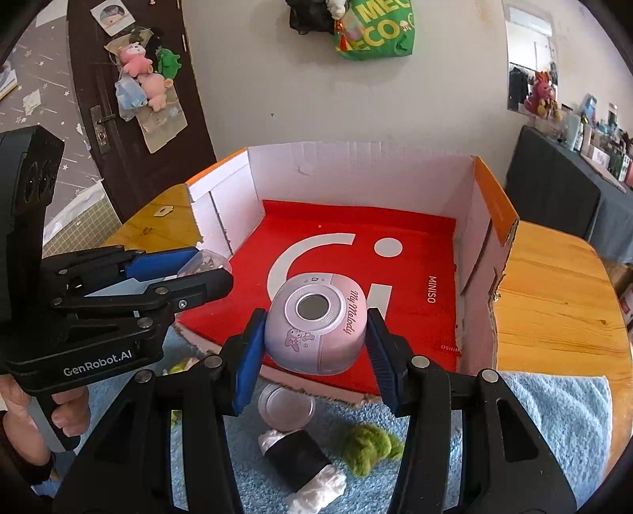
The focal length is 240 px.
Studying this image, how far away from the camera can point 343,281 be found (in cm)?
11.9

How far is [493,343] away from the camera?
111 mm

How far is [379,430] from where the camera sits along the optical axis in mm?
118

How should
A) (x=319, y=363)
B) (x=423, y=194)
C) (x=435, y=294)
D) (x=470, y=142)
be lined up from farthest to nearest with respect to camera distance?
(x=470, y=142) → (x=423, y=194) → (x=435, y=294) → (x=319, y=363)

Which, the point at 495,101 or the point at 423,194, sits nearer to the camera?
the point at 423,194

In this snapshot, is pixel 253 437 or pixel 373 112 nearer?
pixel 253 437

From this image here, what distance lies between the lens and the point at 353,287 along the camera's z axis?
11.6 centimetres

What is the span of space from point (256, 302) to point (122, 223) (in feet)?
3.990

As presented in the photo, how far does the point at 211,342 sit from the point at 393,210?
234 mm

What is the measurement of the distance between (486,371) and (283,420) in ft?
0.465

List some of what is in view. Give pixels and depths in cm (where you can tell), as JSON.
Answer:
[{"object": "pink speaker", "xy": [315, 322], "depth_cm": 10.3}, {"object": "blue towel", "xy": [554, 407]}]

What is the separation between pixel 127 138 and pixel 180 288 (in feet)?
4.359

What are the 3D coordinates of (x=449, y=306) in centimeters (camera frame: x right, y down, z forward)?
(12.3, 4.9, 19.5)

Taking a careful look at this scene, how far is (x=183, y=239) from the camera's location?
36.0cm

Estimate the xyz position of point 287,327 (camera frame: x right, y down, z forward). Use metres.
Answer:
(-0.012, 0.033, 0.104)

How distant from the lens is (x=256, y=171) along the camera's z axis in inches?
12.03

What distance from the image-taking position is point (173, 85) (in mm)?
1008

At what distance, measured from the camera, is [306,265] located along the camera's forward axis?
0.265 m
